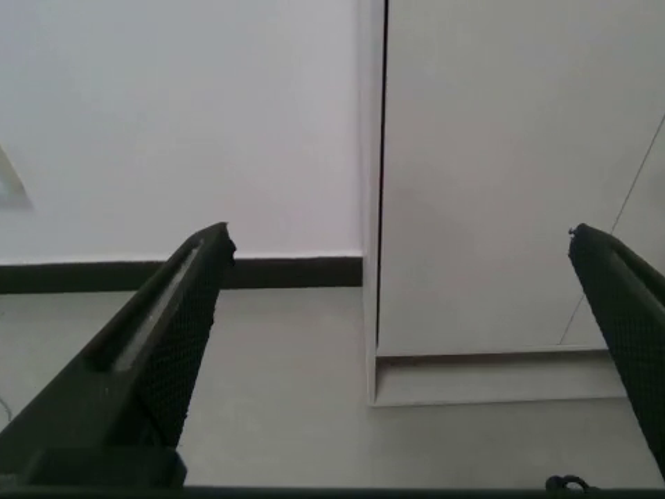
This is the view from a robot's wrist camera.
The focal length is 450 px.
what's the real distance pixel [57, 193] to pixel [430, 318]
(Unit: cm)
66.3 centimetres

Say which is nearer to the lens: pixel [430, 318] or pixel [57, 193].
pixel [430, 318]

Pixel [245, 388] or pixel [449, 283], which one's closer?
pixel [449, 283]

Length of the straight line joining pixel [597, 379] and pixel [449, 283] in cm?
43.2 centimetres

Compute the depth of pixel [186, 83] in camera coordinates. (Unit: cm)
68.8 centimetres

